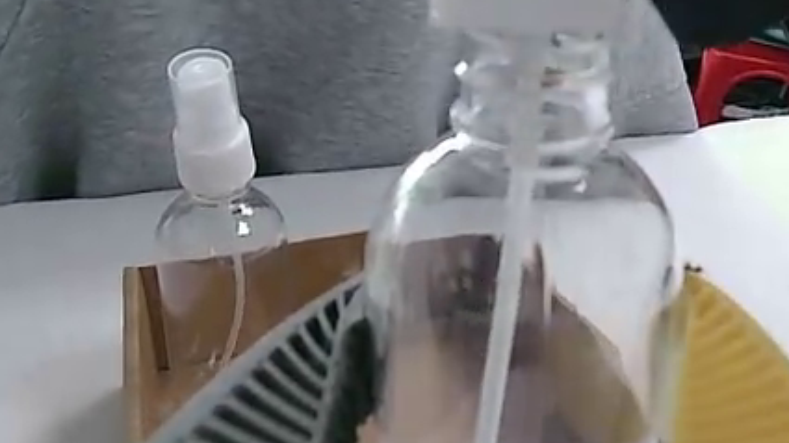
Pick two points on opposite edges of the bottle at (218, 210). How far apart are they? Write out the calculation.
Real size ≈ 4.2 cm
Edges: (166, 210), (277, 210)
Size in pixels = 277 − 166 = 111 px
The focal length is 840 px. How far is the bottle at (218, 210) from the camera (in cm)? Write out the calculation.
Depth = focal length × real size / size in pixels = 840 × 4.2 / 111 = 31.8 cm
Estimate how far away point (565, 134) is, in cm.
10.6
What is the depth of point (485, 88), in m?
0.106
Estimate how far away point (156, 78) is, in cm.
48.8
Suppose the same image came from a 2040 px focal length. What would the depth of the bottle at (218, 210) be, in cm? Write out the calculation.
Depth = focal length × real size / size in pixels = 2040 × 4.2 / 111 = 77.2 cm
